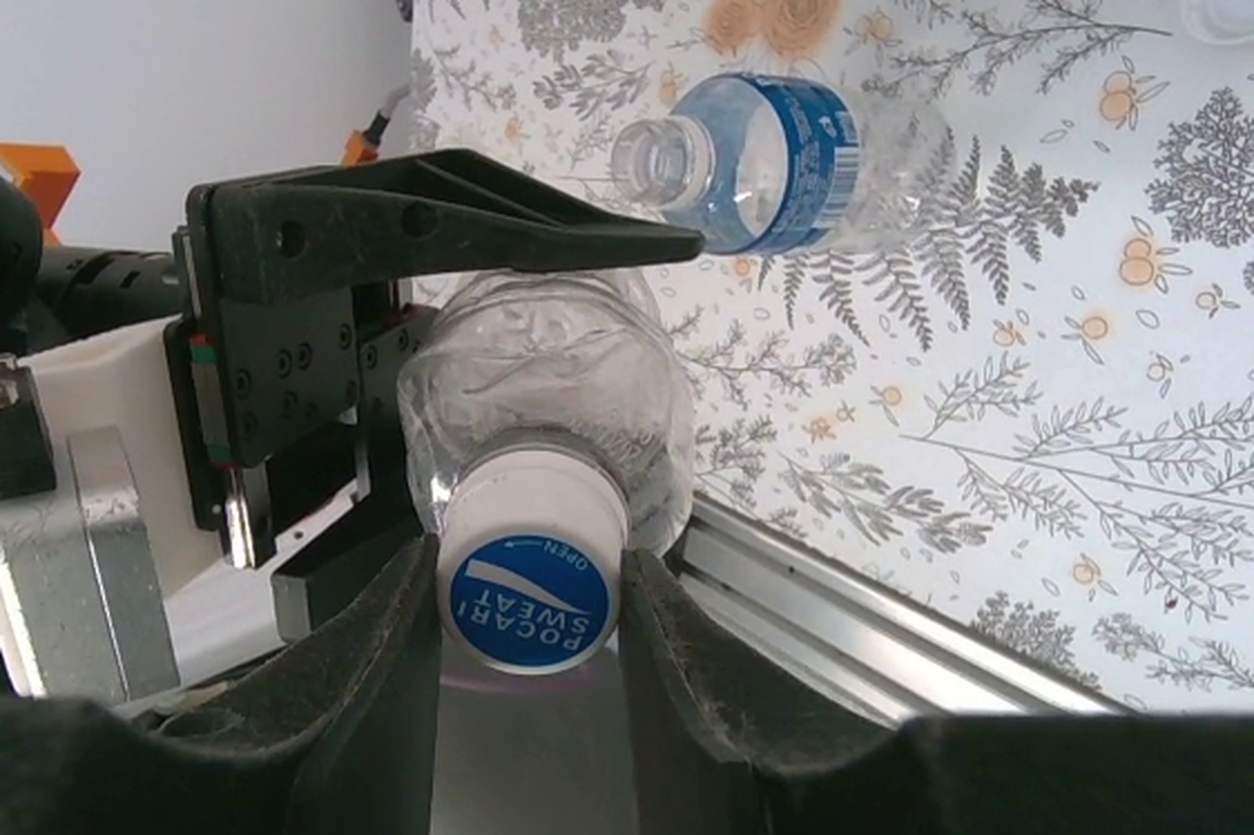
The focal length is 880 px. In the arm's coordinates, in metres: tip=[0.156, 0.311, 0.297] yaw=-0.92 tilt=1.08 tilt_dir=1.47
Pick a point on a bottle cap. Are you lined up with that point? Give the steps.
Bottle cap: at (536, 519)
Going straight down, the gripper lands at: (1174, 404)
Error right in the picture: about 0.013 m, ignoring height (the point only appears left of the landing spot because of the viewpoint)
Error up in the picture: about 0.013 m, ignoring height (the point only appears below the landing spot because of the viewpoint)
Picture right, in the arm's axes = (cos(yaw), sin(yaw)) = (cos(-0.92), sin(-0.92)) = (0.606, -0.796)
Picture up, in the arm's axes = (-sin(yaw), cos(yaw)) = (0.796, 0.606)
Move = error right * picture right + error up * picture up = 0.013 * (0.606, -0.796) + 0.013 * (0.796, 0.606) = (0.018, -0.002) m
New position = tip + move = (0.156, 0.311) + (0.018, -0.002) = (0.174, 0.309) m
Length of the move = sqrt(0.018^2 + (-0.002)^2) = 0.018 m
Lined up (within 0.02 m)? 0.018 < 0.02, so yes
